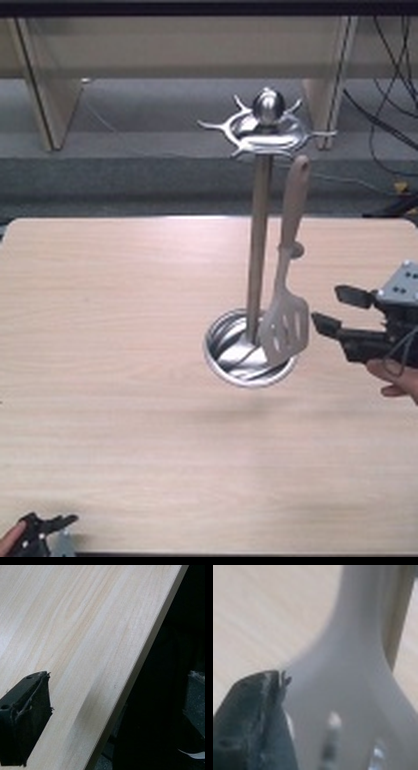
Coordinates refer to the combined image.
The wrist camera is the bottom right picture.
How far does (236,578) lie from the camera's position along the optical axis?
21.99 inches

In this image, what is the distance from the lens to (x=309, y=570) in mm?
589

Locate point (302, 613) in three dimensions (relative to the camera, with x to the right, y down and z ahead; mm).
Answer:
(-14, -61, 518)

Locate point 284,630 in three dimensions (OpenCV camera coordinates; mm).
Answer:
(-33, -40, 491)

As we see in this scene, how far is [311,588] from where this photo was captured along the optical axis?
21.92 inches

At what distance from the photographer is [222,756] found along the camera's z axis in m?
0.071

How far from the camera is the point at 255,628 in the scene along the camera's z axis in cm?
49.2

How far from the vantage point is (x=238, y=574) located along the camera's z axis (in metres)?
0.567

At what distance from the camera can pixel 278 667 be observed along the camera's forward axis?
1.474ft

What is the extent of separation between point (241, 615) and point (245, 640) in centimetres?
4.4

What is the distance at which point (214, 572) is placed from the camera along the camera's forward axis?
0.564 m

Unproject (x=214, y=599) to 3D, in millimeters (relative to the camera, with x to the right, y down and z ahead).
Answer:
(-116, -78, 523)

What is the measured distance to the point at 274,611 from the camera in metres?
0.515
